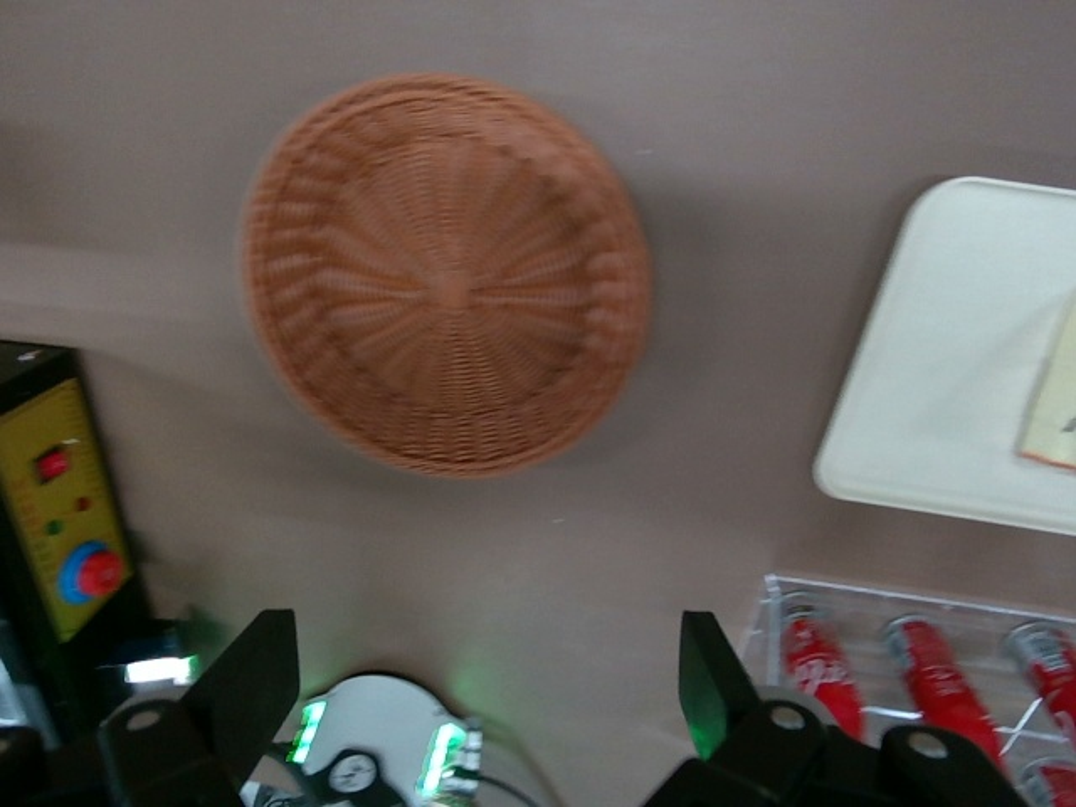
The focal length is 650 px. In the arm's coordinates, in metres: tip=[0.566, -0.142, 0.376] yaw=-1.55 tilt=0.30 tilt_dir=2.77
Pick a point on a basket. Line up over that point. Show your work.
Basket: pixel (446, 273)
Spot straight below the gripper: (578, 274)
Error right in the image ≈ -0.102 m
Error up in the image ≈ -0.002 m
Image right, in the arm's axes = (cos(yaw), sin(yaw)) = (cos(-1.55), sin(-1.55)) = (0.021, -1.000)
Image up, in the arm's axes = (-sin(yaw), cos(yaw)) = (1.000, 0.021)
Move = error right · image right + error up · image up = -0.102 · (0.021, -1.000) + (-0.002) · (1.000, 0.021) = (-0.004, 0.102) m
New position = tip + move = (0.566, -0.142) + (-0.004, 0.102) = (0.562, -0.040) m
Distance to move = √((-0.004)² + 0.102²) = 0.102 m
Already lined up (within 0.02 m)? 0.102 ≥ 0.02, so no
